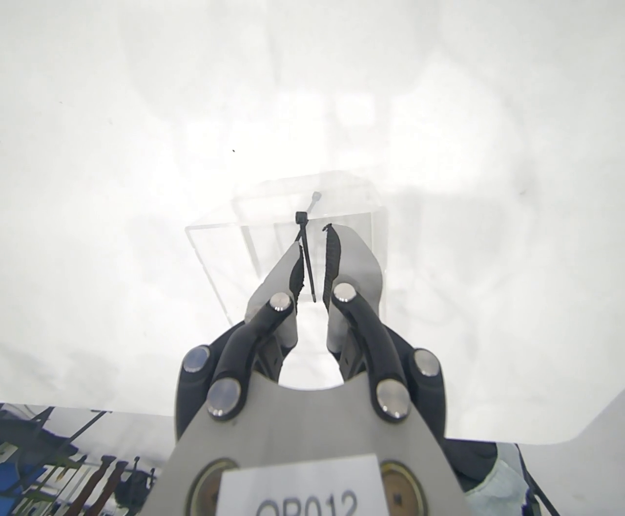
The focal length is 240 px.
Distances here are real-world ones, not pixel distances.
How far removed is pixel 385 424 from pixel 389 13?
143 millimetres

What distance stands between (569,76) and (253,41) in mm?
130

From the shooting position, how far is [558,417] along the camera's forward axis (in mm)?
206

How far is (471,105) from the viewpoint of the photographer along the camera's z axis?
0.096 meters

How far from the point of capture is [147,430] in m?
2.478

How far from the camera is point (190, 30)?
0.095 meters

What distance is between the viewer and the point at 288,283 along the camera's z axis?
0.268 feet

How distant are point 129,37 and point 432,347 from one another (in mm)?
267

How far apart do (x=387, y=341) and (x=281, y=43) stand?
0.124m

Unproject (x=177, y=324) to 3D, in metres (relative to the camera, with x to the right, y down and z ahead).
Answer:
(-0.135, 0.074, 0.207)

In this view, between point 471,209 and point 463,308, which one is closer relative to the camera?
point 471,209

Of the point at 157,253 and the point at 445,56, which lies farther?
the point at 157,253

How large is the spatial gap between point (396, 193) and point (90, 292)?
27.7cm

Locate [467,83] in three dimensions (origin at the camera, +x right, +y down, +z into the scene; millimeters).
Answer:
(63, -69, 93)

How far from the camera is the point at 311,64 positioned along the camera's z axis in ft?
0.315

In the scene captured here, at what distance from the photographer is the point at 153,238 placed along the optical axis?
158 mm

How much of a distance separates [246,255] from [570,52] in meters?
0.182

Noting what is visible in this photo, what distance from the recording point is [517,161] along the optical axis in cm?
10.5

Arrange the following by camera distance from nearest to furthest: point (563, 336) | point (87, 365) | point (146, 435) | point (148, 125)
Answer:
point (148, 125) → point (563, 336) → point (87, 365) → point (146, 435)

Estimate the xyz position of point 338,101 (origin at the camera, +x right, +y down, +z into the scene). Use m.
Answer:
(0.010, -0.067, 0.102)

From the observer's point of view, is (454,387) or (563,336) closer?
(563,336)

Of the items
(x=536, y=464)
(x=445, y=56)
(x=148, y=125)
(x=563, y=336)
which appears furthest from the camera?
(x=536, y=464)

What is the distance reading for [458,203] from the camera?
0.119 metres
